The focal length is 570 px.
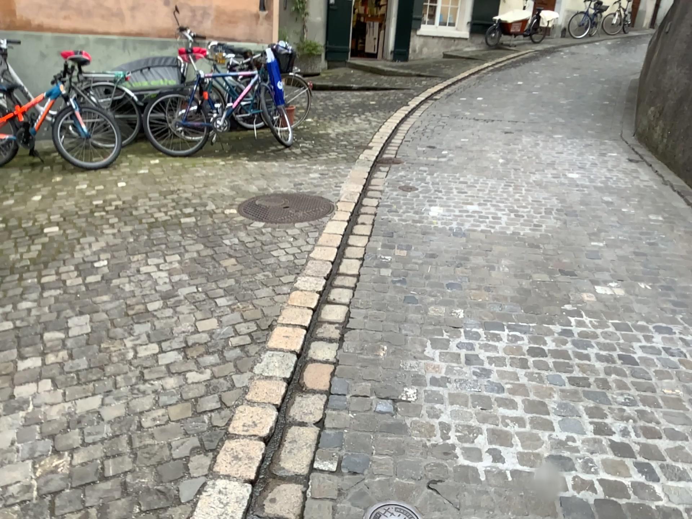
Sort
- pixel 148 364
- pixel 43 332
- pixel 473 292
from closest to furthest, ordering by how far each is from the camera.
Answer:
pixel 148 364 < pixel 43 332 < pixel 473 292

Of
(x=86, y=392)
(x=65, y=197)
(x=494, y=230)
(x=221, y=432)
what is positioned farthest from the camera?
(x=65, y=197)

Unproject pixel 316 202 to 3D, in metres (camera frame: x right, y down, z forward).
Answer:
(-0.19, -0.45, 4.53)

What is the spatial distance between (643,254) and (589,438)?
6.97ft

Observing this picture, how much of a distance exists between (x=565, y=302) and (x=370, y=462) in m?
1.70

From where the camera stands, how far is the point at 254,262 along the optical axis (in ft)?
11.4

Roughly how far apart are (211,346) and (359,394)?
73 cm

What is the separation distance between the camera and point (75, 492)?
180cm

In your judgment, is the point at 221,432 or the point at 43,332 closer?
the point at 221,432

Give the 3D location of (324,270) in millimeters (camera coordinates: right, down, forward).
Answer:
(-95, 62, 3400)

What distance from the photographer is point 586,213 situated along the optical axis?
4598mm

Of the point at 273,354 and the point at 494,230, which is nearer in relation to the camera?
the point at 273,354

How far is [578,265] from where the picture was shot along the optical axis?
3.66 metres

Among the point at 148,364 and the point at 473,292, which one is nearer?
the point at 148,364

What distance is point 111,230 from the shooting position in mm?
4082

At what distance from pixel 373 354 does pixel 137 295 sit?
1354 mm

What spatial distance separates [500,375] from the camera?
99.1 inches

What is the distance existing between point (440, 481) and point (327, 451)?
0.41 m

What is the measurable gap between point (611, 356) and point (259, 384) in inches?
64.3

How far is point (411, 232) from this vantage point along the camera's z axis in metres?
4.09

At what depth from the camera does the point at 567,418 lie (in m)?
2.26

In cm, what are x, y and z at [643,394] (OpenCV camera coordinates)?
(128, 57, 241)

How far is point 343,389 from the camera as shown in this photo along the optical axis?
239cm
